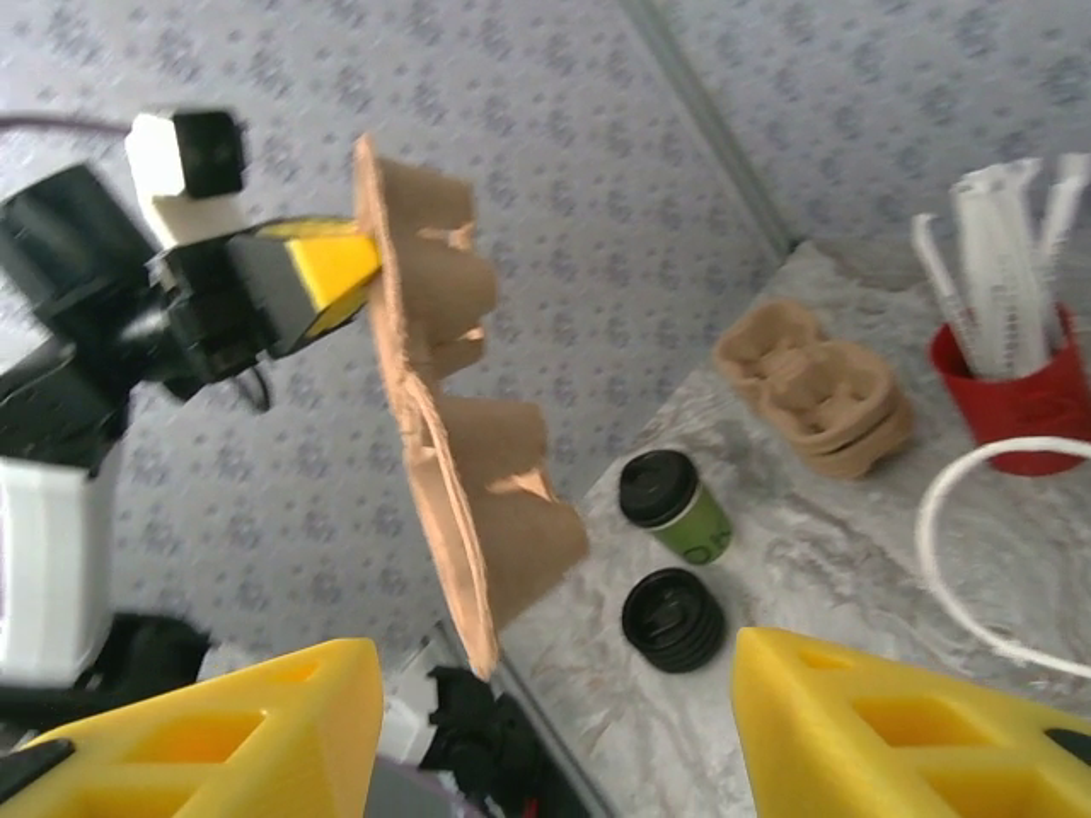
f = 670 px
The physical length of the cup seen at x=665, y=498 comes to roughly 13.0 cm.
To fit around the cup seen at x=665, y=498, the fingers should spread 6.8 cm.
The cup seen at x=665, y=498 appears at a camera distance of 62.4 cm.
